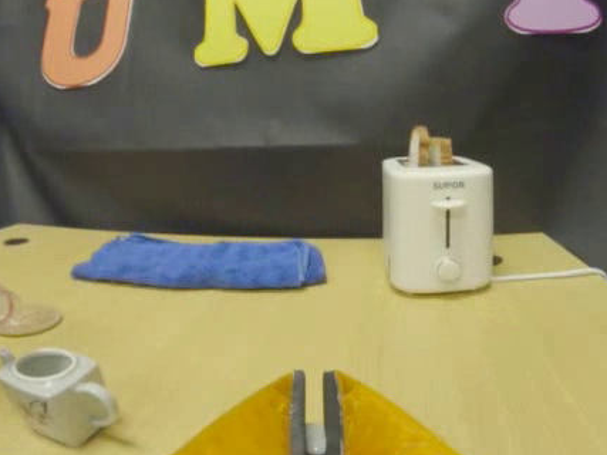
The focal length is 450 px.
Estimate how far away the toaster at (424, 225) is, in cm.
52.8
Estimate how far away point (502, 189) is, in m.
0.71
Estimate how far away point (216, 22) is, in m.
0.82
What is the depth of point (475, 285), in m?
0.50
